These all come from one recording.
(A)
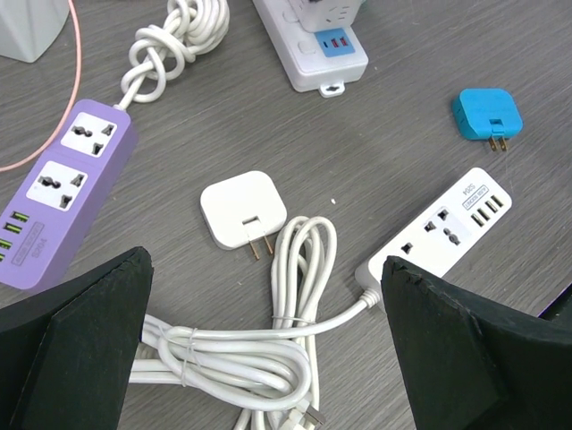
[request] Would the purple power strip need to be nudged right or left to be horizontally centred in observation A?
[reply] right
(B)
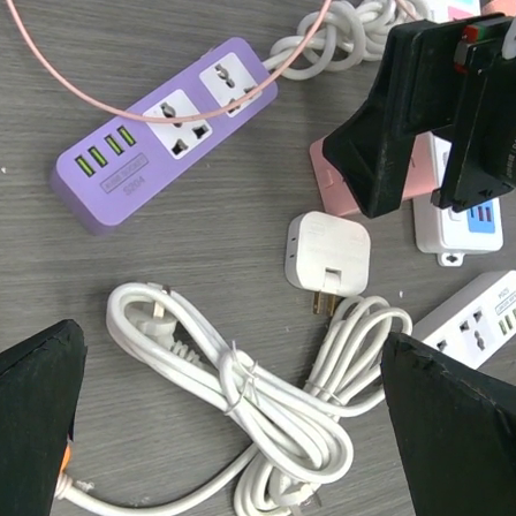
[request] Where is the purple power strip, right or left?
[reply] left
